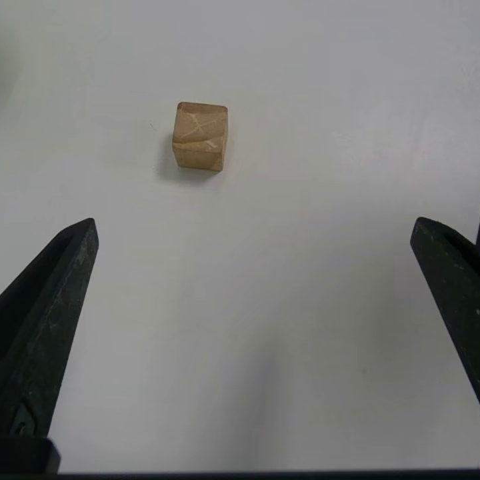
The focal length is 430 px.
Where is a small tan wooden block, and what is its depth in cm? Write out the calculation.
Pixel: (200, 134)
Edges: (196, 168), (203, 104)
Span in pixels = √((203 - 196)² + (168 - 104)²) = 64 px
Actual span ≈ 3.2 cm
Depth = focal length × actual span / span in pixels = 430 × 3.2 / 64 = 21.5 cm
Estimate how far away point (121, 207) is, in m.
0.233
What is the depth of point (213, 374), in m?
0.216
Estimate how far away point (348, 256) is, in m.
0.224
